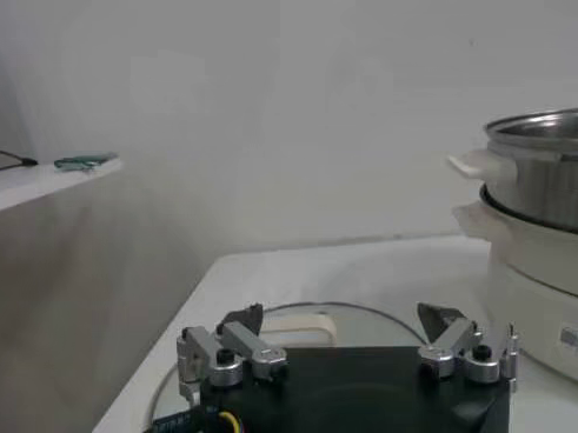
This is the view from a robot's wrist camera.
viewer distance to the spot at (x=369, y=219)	0.704 m
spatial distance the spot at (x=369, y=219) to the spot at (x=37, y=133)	0.621 m
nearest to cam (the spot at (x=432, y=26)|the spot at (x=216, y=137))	the spot at (x=432, y=26)
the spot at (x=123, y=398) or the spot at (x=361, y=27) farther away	the spot at (x=361, y=27)
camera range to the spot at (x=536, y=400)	0.312 m
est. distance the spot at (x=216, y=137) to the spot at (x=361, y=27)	0.304 m
